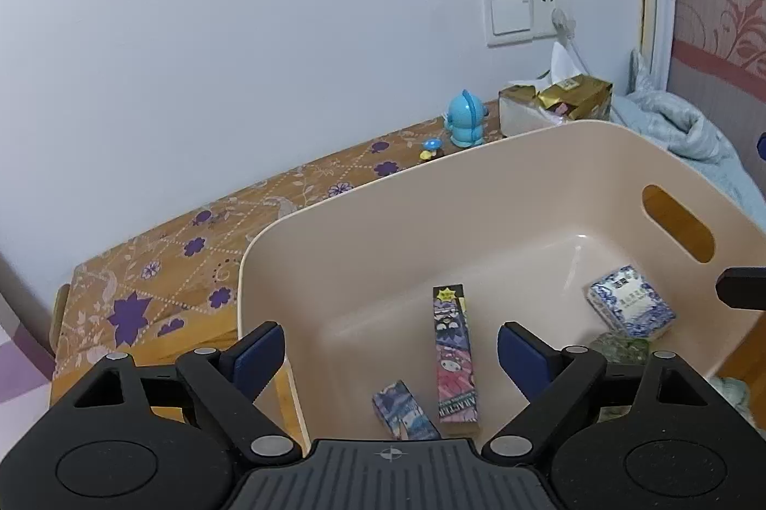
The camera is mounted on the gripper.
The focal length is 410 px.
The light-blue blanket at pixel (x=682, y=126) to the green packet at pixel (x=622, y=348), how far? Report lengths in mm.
About 495 mm.
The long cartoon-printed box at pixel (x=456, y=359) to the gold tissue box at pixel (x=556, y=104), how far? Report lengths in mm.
About 323 mm.
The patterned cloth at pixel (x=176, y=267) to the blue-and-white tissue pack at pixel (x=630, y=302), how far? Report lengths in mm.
About 458 mm.
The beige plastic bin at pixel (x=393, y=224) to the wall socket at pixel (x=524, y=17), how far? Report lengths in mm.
About 441 mm.
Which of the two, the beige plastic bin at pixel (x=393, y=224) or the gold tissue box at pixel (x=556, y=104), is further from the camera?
The gold tissue box.
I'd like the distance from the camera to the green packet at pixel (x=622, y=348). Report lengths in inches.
About 9.1 in.
